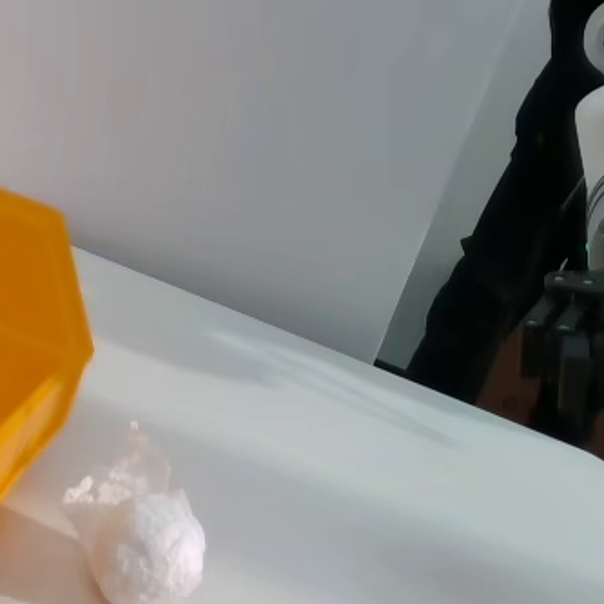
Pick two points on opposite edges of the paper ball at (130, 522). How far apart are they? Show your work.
Real size ≈ 4.6 cm
Edge pixels: (84, 546), (186, 495)
Apparent size = √((186 - 84)² + (546 - 495)²) = 114 px
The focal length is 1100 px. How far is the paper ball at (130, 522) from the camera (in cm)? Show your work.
Depth = focal length · real size / apparent size = 1100 · 4.6 / 114 = 44.4 cm
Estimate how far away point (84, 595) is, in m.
0.457
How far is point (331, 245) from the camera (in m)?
0.871
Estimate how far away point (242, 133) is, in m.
0.846
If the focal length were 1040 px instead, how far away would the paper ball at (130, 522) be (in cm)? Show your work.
Depth = focal length · real size / apparent size = 1040 · 4.6 / 114 = 42.0 cm
